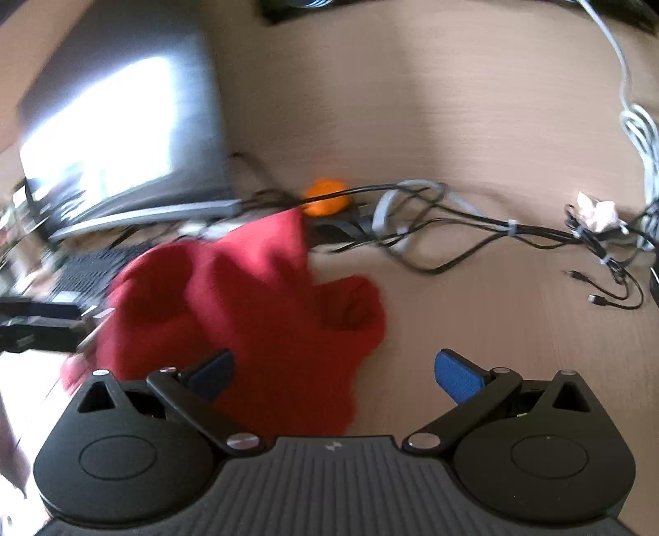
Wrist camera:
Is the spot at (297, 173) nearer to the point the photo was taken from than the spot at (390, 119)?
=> No.
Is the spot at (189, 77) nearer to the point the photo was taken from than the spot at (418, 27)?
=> No.
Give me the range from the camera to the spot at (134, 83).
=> 29.1 cm.
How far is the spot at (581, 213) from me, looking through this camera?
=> 26.1 cm.
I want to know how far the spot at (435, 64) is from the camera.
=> 25.6 cm.
